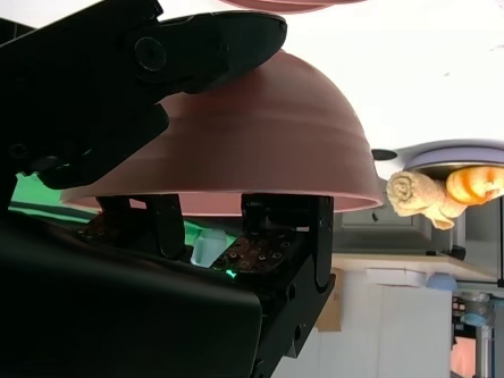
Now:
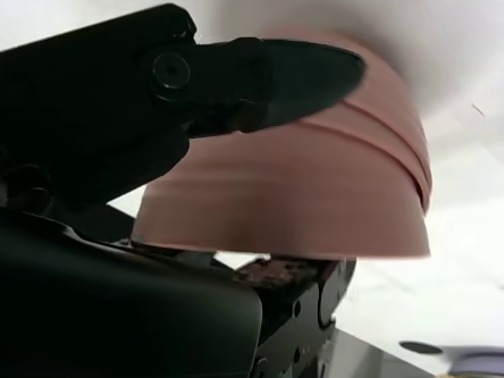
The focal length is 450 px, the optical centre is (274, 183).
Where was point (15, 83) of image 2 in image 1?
on the gripper
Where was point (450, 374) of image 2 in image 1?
[403, 170]
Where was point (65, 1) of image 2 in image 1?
out of view
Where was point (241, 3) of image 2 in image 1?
out of view
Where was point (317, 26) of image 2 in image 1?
out of view
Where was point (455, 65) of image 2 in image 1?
out of view
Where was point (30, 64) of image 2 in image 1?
on the gripper
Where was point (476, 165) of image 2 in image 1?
out of view
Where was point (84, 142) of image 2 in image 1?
on the gripper
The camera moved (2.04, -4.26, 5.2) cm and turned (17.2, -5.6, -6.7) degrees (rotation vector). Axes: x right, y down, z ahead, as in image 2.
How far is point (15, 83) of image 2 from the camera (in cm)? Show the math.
In image 1: it moves with the camera, so can't triangulate
Depth by eye ≈ 8.3 cm
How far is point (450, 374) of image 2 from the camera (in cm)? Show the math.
In image 1: (403, 170)
Lens distortion: small
Without the rotation = (403, 170) rotated by (-17.2, 5.6, 6.7) degrees = (452, 329)
Parallax in y = 329 - 374 = -45 px
Pixels from centre = 329 - 183 = 146 px
Depth = (focal length * move down - pixels from centre * move ahead) / parallax = (450 * (-4.26) - 146 * 5.2) / (-45) = (-1917 - 759.2) / (-45) = -2676.2 / (-45) = 59.5 cm
